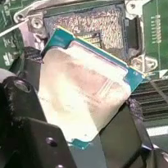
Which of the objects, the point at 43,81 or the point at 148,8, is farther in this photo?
the point at 148,8

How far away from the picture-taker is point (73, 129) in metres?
0.156

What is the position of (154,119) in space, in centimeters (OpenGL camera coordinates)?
(6.2, -3.1, -29.2)

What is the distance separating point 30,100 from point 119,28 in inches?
6.17

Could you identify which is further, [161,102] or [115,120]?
[161,102]

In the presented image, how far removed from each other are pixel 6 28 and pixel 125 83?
0.133m

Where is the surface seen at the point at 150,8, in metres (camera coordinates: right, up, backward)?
(0.048, 0.054, -0.246)

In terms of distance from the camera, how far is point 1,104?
0.342ft

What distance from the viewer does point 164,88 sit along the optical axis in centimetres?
27.8

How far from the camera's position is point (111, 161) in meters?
0.139

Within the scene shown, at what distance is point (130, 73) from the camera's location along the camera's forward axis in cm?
14.4

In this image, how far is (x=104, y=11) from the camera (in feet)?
0.795

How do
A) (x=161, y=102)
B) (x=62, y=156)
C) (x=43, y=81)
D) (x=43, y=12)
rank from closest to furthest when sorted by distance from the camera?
(x=62, y=156) → (x=43, y=81) → (x=43, y=12) → (x=161, y=102)

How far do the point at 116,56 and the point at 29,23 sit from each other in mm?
71

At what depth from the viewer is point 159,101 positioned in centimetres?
28.2

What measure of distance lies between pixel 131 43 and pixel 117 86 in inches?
4.64

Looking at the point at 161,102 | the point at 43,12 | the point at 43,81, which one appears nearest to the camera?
the point at 43,81

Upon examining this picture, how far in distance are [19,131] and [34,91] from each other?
28 millimetres

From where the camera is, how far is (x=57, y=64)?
13.8 cm

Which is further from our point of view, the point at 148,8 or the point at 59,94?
the point at 148,8

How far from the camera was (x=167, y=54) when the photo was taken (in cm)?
26.4

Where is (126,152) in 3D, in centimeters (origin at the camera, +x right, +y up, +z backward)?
(1.7, -2.8, -13.2)
